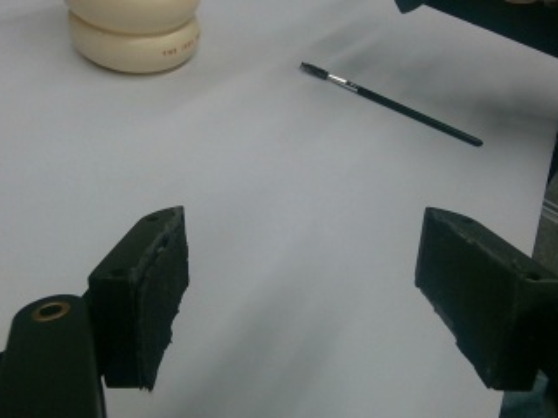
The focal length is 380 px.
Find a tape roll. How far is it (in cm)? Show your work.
Position in the image: (138, 54)
Opposite edges: (74, 41), (196, 46)
Apparent span = √((196 − 74)² + (46 − 41)²) = 122 px
True span ≈ 9.1 cm
Depth = focal length × true span / apparent span = 380 × 9.1 / 122 = 28.3 cm
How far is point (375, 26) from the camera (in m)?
0.424
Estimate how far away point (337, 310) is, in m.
0.205
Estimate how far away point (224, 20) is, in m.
0.377
